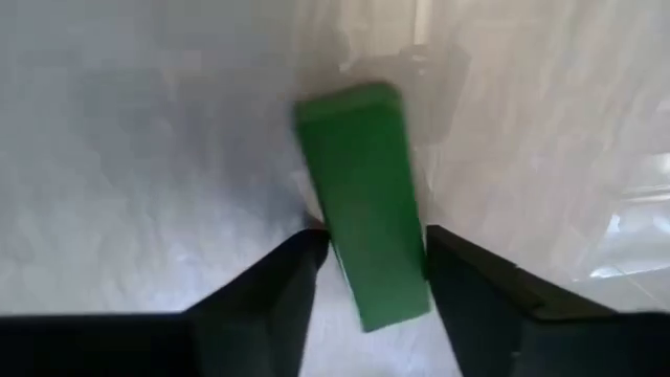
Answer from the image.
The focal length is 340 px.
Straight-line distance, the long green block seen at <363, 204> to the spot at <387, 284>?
2.8 cm
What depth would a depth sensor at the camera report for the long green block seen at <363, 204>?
8.8 cm
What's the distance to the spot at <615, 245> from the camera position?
13.4 cm
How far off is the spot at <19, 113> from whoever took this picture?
7.6 cm
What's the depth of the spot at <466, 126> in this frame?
9.6 cm
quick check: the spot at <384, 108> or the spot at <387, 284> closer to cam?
the spot at <384, 108>
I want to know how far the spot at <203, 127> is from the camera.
8.5 cm
